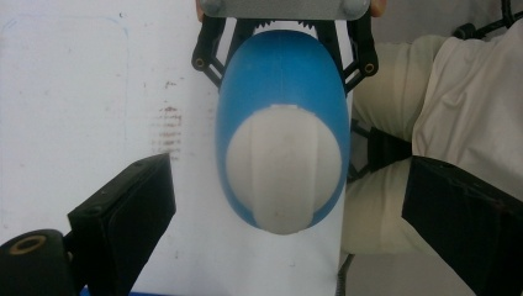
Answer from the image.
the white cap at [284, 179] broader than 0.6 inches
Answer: Yes
